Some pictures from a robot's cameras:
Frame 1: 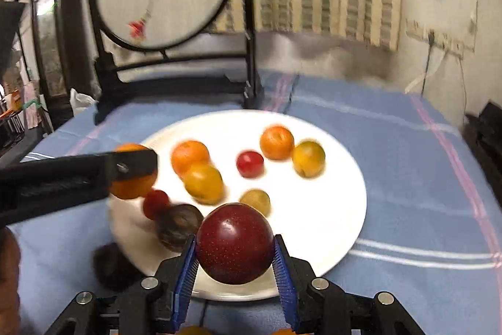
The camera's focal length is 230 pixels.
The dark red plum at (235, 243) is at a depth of 10.0 centimetres.
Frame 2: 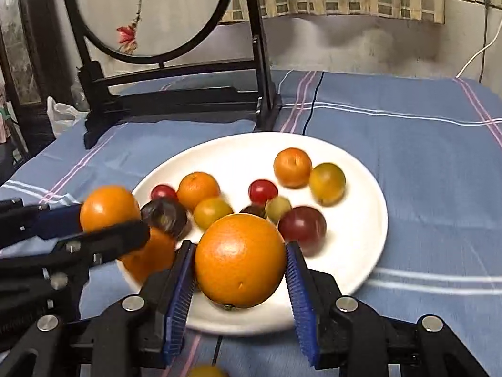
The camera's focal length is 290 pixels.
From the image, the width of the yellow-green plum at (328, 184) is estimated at 3.9 centimetres.
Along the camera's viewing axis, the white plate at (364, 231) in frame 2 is 23.9 centimetres out.
